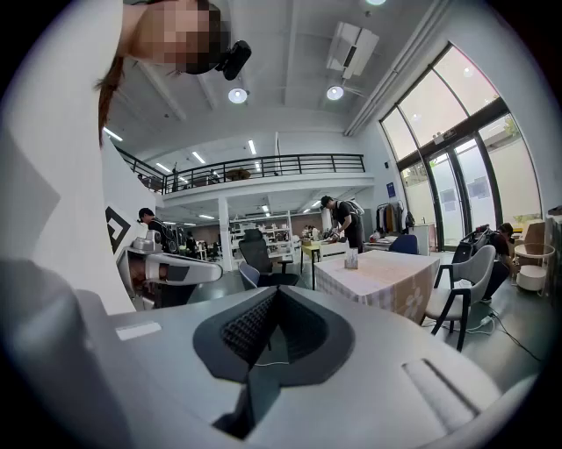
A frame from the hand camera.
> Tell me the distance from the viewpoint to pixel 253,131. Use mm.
About 4576 mm
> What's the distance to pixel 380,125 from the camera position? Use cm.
About 340 cm
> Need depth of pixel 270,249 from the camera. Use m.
About 4.55 m
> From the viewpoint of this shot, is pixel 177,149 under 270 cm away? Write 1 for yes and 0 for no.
0
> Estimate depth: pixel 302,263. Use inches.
About 123 in
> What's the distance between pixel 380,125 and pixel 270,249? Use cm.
About 599 cm
